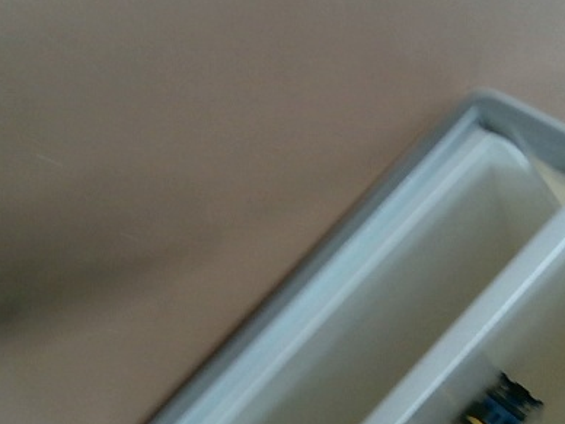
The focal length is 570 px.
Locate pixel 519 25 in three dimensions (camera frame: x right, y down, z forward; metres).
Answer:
(0.125, -0.098, 0.291)

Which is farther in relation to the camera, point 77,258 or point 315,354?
point 315,354

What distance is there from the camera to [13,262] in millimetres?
198

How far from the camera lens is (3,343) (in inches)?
8.44

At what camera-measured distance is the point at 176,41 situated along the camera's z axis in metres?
0.188

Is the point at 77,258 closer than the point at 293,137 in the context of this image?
Yes

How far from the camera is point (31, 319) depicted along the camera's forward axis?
0.708 ft

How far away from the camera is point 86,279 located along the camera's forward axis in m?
0.220

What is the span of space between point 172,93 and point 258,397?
164 mm

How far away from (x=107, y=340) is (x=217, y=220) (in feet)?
0.228

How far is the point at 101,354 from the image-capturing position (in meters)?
0.248

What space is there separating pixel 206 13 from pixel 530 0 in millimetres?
186

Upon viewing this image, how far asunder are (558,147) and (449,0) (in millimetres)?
84

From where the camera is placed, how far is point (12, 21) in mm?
158

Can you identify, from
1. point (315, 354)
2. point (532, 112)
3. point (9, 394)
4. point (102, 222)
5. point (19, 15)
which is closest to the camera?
point (19, 15)

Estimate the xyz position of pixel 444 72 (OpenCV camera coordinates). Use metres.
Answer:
(0.081, -0.069, 0.276)

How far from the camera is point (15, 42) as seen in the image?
0.528 ft

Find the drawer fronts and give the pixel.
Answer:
(334, 383)
